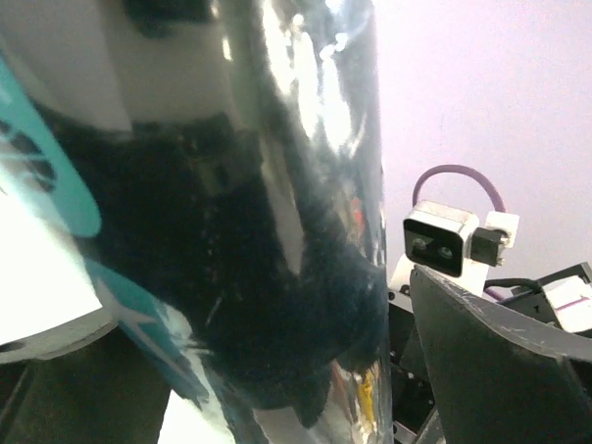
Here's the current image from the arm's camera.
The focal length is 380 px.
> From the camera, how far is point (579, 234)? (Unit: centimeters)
59.8 centimeters
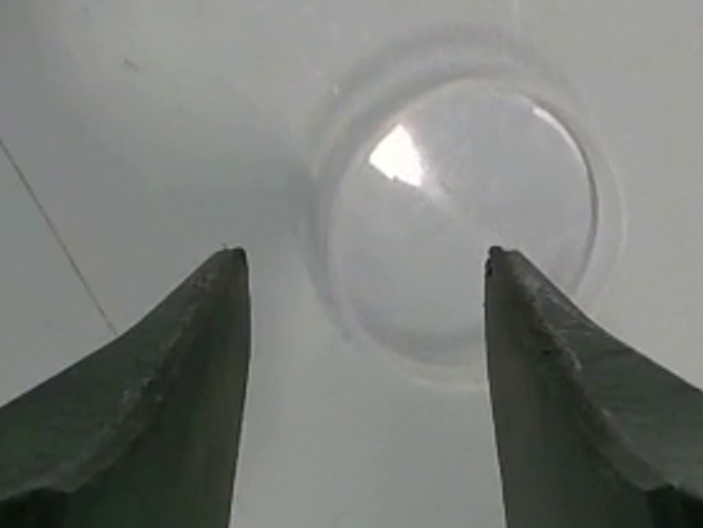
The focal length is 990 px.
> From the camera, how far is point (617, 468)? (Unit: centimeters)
7.6 centimeters
